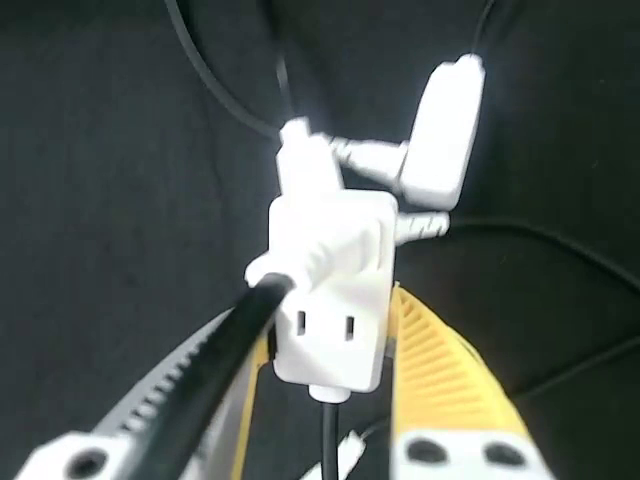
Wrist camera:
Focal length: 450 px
**Tell me how far it is between point (x=318, y=455) and the white outlet socket near (x=336, y=335).
[A] 9.7 centimeters
[B] 16.7 centimeters
[C] 28.7 centimeters
[D] 49.5 centimeters**
A

**distance camera the white outlet socket near (x=336, y=335)
[A] 2.5 centimeters
[B] 11.5 centimeters
[C] 1.2 centimeters
[D] 5.3 centimeters**
B

**What distance is point (x=88, y=250) from the camera at?
[A] 21.8 centimeters
[B] 10.0 centimeters
[C] 2.1 centimeters
[D] 4.6 centimeters**
A

**Need depth of point (x=318, y=455) from the camera.
[A] 9.1 centimeters
[B] 18.7 centimeters**
B

